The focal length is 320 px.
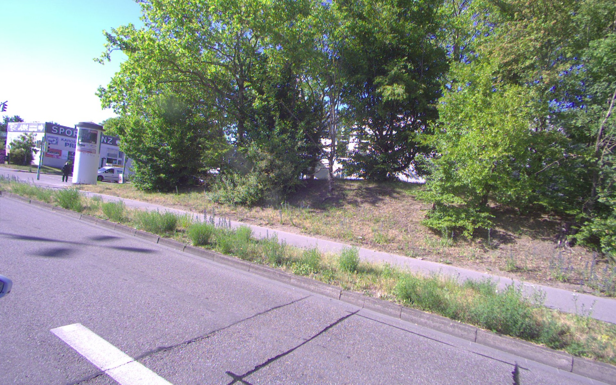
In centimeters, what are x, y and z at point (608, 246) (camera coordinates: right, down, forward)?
(693, 101, 733)

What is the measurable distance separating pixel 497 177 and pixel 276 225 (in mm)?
7260

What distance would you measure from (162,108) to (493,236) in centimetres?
1787

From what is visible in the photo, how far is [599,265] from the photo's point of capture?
7894 millimetres

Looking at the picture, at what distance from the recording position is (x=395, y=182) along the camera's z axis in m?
15.1

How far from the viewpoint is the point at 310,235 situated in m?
10.5

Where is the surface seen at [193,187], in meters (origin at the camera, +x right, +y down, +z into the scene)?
(-6.40, -0.70, 17.51)

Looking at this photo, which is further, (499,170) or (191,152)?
(191,152)

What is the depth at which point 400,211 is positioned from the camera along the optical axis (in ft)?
39.1

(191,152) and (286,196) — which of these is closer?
(286,196)

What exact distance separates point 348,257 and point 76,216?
9095 mm

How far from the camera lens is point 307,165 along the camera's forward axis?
16019 millimetres

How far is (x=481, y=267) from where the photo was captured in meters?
8.06

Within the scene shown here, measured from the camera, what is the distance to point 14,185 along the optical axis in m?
15.8

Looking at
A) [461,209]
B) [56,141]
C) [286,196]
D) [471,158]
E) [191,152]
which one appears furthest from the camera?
[56,141]

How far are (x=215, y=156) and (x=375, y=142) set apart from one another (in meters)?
7.56

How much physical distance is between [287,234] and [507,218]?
7242 mm

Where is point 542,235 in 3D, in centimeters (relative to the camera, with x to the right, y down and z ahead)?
(685, 97, 929)

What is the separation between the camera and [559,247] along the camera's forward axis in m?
8.71

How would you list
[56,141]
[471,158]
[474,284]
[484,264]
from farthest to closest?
[56,141] → [471,158] → [484,264] → [474,284]

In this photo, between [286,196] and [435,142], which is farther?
[286,196]

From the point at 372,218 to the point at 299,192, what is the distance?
438cm

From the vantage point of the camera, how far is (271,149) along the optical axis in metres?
14.2
